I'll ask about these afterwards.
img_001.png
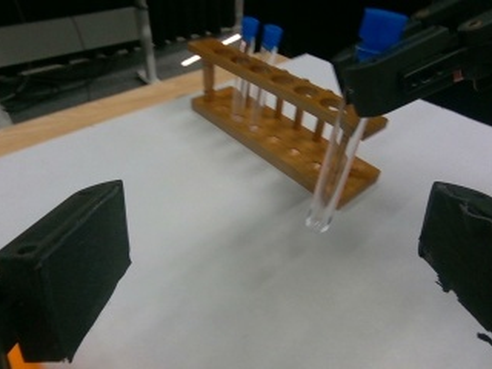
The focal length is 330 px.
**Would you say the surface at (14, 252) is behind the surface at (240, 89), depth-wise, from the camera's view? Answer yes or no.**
No.

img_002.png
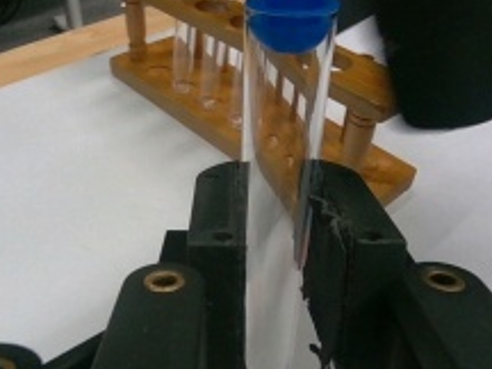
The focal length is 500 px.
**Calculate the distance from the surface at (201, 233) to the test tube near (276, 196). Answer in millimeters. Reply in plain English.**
From the surface at (201, 233) to the test tube near (276, 196) it is 13 mm.

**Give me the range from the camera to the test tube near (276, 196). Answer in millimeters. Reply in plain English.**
From where the picture was taken, the test tube near (276, 196) is about 78 mm away.

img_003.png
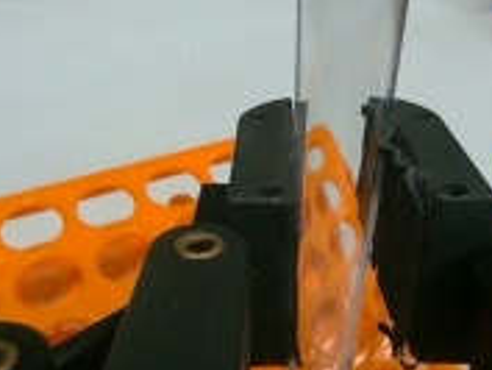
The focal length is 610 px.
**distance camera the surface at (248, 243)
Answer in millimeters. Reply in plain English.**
The surface at (248, 243) sits 81 mm from the camera.

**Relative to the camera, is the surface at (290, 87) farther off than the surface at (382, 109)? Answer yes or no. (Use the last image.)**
Yes.

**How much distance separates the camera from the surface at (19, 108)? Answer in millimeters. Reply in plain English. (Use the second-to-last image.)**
Looking through the camera, the surface at (19, 108) is about 361 mm away.

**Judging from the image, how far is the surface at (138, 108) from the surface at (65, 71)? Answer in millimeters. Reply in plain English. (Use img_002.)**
From the surface at (138, 108) to the surface at (65, 71) it is 85 mm.

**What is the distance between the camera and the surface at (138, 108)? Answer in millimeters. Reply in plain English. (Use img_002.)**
Relative to the camera, the surface at (138, 108) sits at a depth of 369 mm.

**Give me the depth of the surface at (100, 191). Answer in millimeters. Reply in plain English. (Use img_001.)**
Relative to the camera, the surface at (100, 191) sits at a depth of 84 mm.

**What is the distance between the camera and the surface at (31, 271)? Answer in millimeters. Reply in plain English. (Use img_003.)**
From where the picture was taken, the surface at (31, 271) is about 175 mm away.

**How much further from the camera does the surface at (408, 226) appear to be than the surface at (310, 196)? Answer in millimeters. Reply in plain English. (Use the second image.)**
The surface at (408, 226) is more remote from the camera than the surface at (310, 196) by 206 mm.

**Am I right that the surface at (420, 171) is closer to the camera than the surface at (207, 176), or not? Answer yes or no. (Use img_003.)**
Yes.

